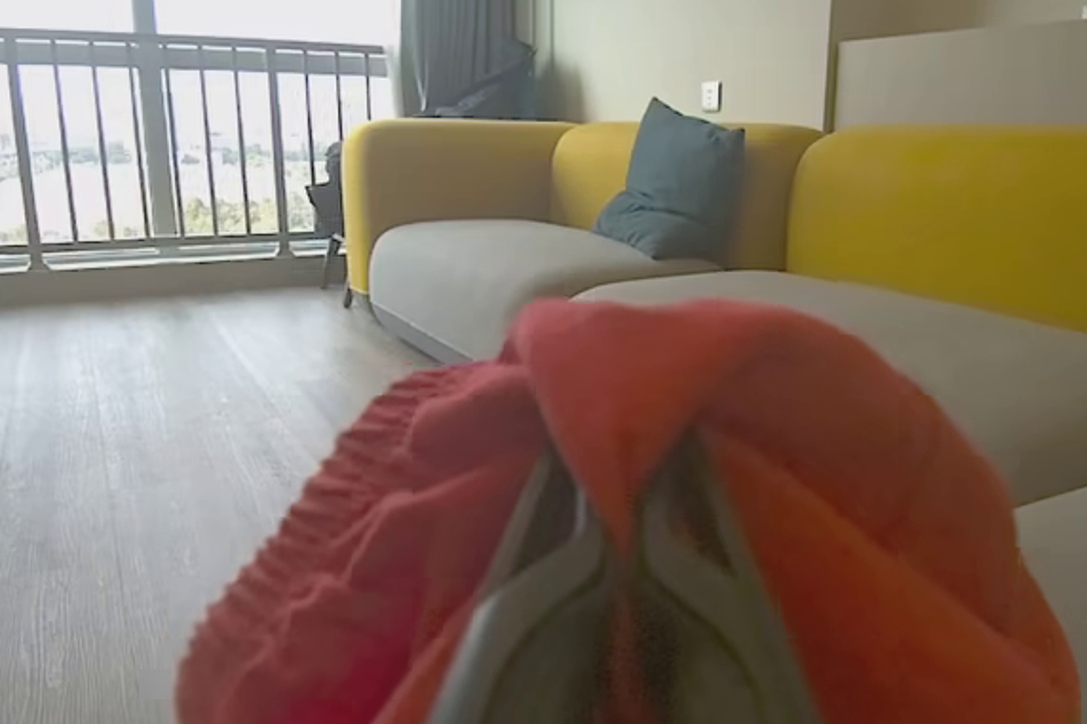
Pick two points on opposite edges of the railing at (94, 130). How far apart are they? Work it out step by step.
Physical size: about 72.2 cm
Edges: (93, 250), (95, 33)
Size in the image = sqrt((95 - 93)^2 + (250 - 33)^2) = 217 px
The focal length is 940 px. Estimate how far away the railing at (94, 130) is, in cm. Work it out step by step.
Depth = focal length * physical size / size in the image = 940 * 72.2 / 217 = 312.8 cm
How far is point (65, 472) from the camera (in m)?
1.725
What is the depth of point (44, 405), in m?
2.103
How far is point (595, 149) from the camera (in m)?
2.736
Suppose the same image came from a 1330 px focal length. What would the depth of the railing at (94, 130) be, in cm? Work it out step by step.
Depth = focal length * physical size / size in the image = 1330 * 72.2 / 217 = 442.5 cm
